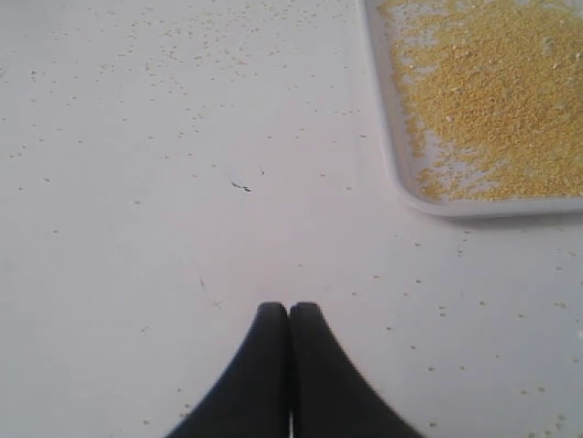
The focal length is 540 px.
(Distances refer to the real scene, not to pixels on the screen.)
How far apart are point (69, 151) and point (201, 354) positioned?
0.186 meters

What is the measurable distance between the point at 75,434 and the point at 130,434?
0.96 inches

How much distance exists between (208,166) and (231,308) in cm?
10.6

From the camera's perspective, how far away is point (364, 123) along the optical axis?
351 millimetres

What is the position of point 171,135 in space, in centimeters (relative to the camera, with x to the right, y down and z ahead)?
(-8.1, -5.6, 36.2)

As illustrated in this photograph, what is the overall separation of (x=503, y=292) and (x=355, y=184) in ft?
0.326

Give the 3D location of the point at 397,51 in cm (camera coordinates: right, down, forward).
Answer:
(7.8, -12.3, 39.4)

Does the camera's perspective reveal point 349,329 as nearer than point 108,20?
Yes

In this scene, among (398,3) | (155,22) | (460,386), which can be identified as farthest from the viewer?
(155,22)

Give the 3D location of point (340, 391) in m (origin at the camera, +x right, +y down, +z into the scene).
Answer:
(0.007, 0.025, 0.082)

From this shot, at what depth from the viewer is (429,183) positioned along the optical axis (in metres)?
0.308

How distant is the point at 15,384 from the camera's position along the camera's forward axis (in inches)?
9.96

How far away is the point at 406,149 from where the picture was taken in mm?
328

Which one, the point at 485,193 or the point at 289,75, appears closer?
the point at 485,193

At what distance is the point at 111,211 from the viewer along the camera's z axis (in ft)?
1.048

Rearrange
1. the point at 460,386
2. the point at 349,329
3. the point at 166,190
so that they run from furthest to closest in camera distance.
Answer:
the point at 166,190 > the point at 349,329 > the point at 460,386

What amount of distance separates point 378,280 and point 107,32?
34.1 centimetres

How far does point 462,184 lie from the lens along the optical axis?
0.999 ft

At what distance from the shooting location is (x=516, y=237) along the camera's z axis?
280 mm

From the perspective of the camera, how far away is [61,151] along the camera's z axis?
36.2 cm

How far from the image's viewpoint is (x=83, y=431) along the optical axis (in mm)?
236

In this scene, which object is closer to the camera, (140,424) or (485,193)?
(140,424)

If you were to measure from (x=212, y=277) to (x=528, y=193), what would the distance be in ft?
0.571
